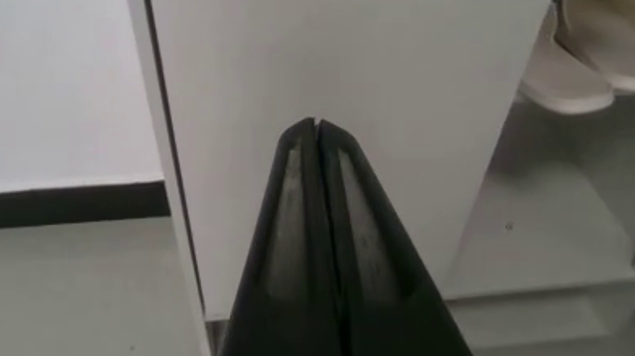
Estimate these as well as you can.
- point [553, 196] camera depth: 67 cm
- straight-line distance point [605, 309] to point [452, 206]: 36 cm
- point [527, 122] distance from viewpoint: 74 cm
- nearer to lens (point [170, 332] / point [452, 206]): Point [452, 206]
